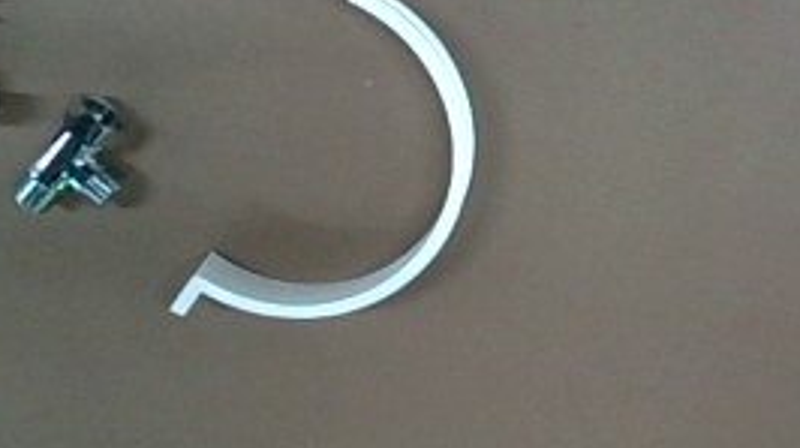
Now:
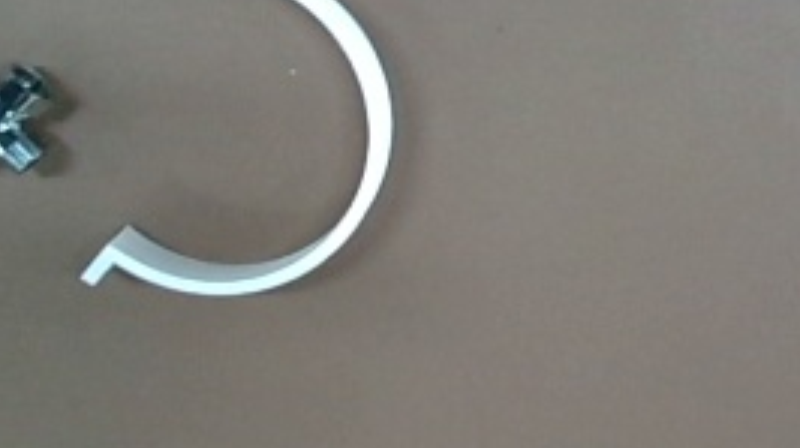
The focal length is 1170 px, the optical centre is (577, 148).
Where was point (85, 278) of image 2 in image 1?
[174, 308]
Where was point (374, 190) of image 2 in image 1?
[460, 201]
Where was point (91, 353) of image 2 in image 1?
[186, 381]
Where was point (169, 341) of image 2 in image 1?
[263, 364]
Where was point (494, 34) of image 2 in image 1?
[574, 30]
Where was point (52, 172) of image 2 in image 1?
[132, 203]
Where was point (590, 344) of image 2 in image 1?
[693, 341]
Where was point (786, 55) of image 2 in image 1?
out of view
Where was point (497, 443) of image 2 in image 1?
[603, 446]
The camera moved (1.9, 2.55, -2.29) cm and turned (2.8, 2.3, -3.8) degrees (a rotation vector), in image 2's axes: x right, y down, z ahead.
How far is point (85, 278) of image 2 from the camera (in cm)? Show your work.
Same point in image 1: (174, 308)
Lens distortion: small
With the camera's turn undone = (174, 308) rotated by (-2.8, -2.3, 3.8) degrees = (106, 340)
Shift in y = 340 - 278 = 62 px
Pixels from centre = 340 - 148 = 192 px
Depth = (focal length * move down - pixels from centre * move ahead) / shift = (1170 * 2.55 - 192 * (-2.29)) / 62 = (2983.5 - (-439.68)) / 62 = 3423.18 / 62 = 55.2 cm
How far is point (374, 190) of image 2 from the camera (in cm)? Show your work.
Same point in image 1: (460, 201)
Lens distortion: small
With the camera's turn undone = (460, 201) rotated by (-2.8, -2.3, 3.8) degrees = (407, 249)
Shift in y = 249 - 190 = 59 px
Pixels from centre = 249 - 148 = 101 px
Depth = (focal length * move down - pixels from centre * move ahead) / shift = (1170 * 2.55 - 101 * (-2.29)) / 59 = (2983.5 - (-231.29)) / 59 = 3214.79 / 59 = 54.5 cm
